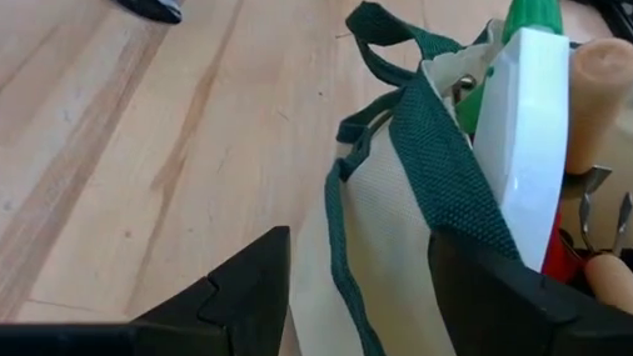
Comparing the surface at (429,178) with the surface at (489,327), the object at greater depth is the surface at (429,178).
In this image, the depth of the surface at (40,242) is roughly 209 mm.
The distance from the camera to the surface at (55,284) is 201 mm.
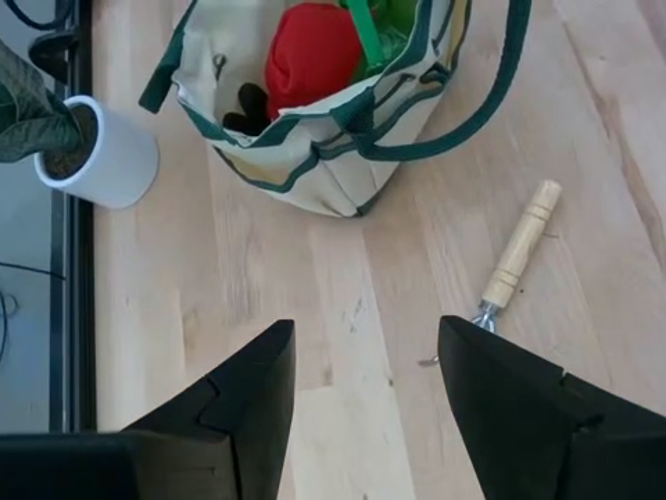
Comparing the surface at (150,175) with the surface at (397,474), the object at greater depth is the surface at (150,175).
In this image, the depth of the surface at (566,390) is roughly 68 mm.
The distance from the camera to the surface at (196,164) is 451 mm.
